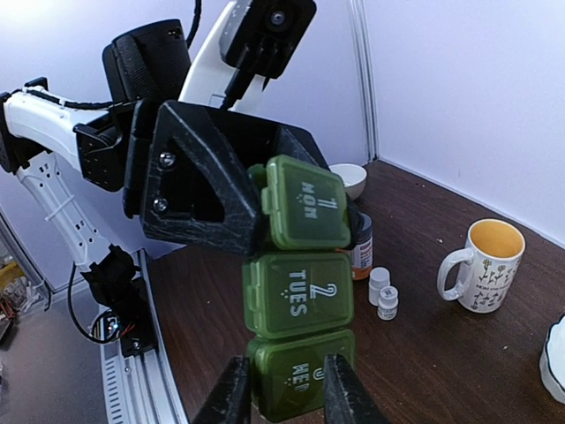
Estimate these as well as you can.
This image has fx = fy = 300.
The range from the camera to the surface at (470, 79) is 521 mm.
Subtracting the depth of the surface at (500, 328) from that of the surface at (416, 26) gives 236 mm.
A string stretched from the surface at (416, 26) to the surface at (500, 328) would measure 654 mm.
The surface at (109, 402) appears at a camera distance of 341 mm.
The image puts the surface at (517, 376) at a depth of 271 mm.
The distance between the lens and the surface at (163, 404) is 342 mm.
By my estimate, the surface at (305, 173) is 96 mm from the camera.
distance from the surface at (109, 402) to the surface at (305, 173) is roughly 485 mm
